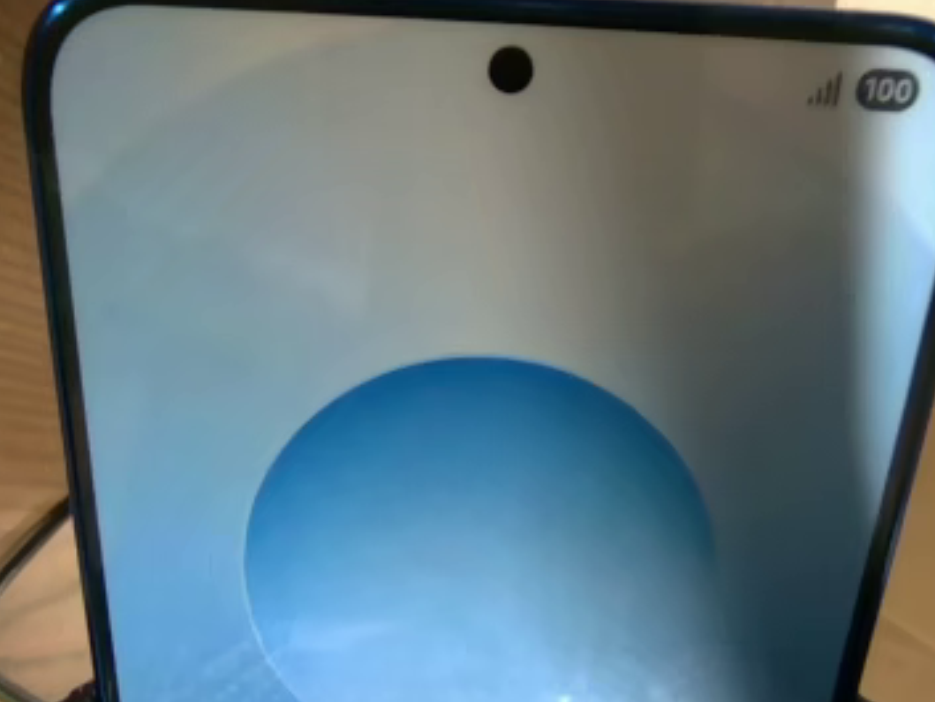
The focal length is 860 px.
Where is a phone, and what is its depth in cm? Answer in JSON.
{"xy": [504, 255], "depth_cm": 7.0}
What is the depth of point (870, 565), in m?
0.08
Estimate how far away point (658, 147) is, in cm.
6.7
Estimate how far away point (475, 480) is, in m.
0.08
